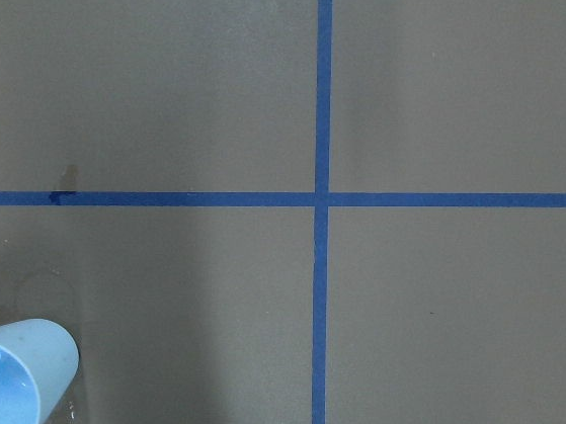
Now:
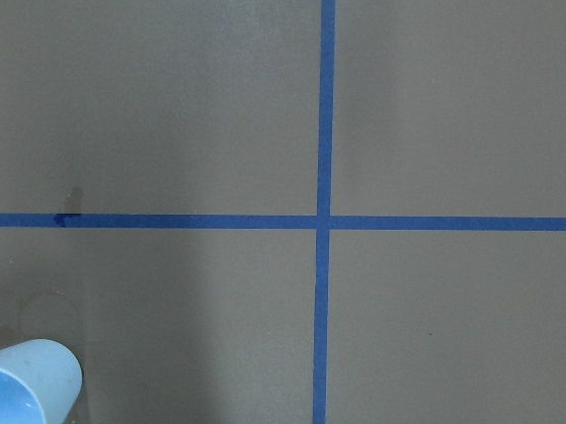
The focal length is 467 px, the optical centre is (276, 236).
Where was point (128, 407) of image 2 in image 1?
[125, 387]
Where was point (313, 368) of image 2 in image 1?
[312, 348]
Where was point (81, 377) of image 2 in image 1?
[77, 358]
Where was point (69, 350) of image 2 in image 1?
[65, 330]
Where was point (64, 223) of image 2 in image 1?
[59, 201]
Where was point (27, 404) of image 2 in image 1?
[22, 382]
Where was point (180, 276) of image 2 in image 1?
[177, 255]
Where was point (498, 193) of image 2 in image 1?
[500, 169]
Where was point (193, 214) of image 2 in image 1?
[190, 191]
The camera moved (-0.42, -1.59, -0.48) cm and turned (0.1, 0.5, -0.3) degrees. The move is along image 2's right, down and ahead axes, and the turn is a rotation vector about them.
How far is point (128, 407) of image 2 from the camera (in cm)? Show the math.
In image 1: (125, 387)
Lens distortion: small
With the camera's turn undone = (125, 387) rotated by (-0.1, -0.5, 0.3) degrees = (120, 388)
Disparity in y = 388 - 407 = -19 px
Pixels from centre = 388 - 236 = 152 px
Depth = (focal length × move down - pixels from centre × move ahead) / disparity = (467 × (-1.59) - 152 × (-0.48)) / (-19) = (-742.53 - (-72.96)) / (-19) = -669.57 / (-19) = 35.2 cm
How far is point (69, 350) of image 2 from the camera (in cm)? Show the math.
In image 1: (65, 330)
Lens distortion: small
With the camera's turn undone = (65, 330) rotated by (-0.1, -0.5, 0.3) degrees = (60, 330)
Disparity in y = 330 - 350 = -20 px
Pixels from centre = 330 - 236 = 94 px
Depth = (focal length × move down - pixels from centre × move ahead) / disparity = (467 × (-1.59) - 94 × (-0.48)) / (-20) = (-742.53 - (-45.12)) / (-20) = -697.41 / (-20) = 34.9 cm
